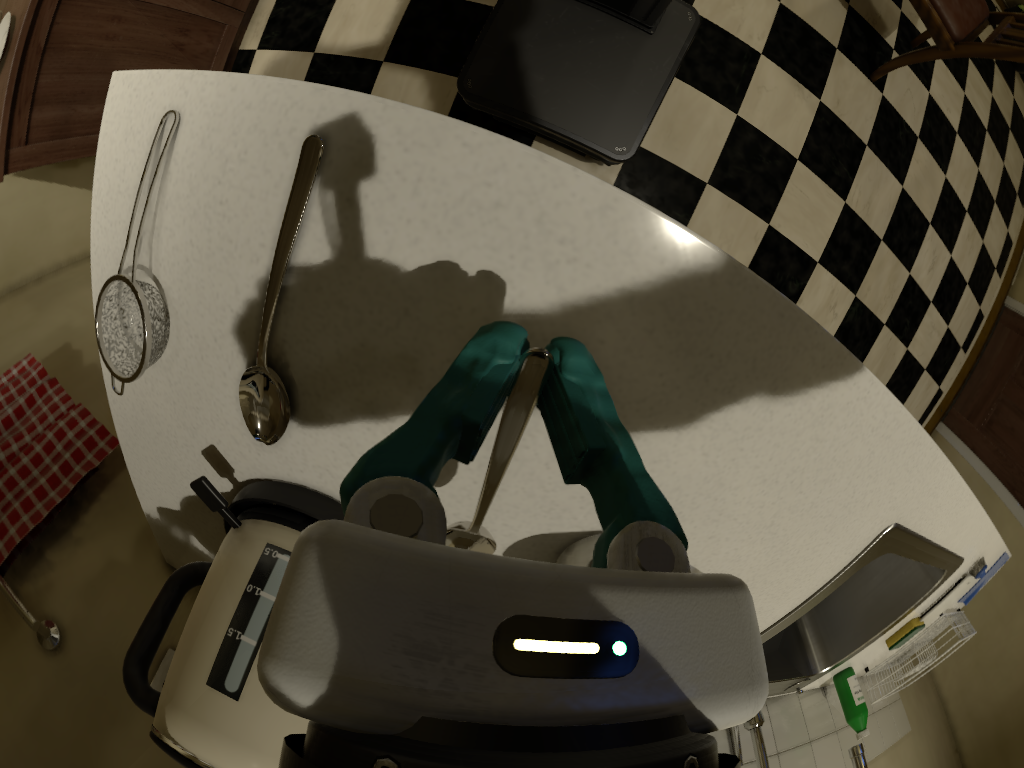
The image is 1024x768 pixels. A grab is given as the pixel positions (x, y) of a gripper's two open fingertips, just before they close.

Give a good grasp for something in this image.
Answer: [[260, 279], [304, 293]]

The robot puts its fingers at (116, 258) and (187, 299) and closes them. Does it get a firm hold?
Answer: Yes

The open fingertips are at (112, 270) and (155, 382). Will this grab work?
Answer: Yes

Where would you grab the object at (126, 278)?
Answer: [[109, 300], [173, 302]]

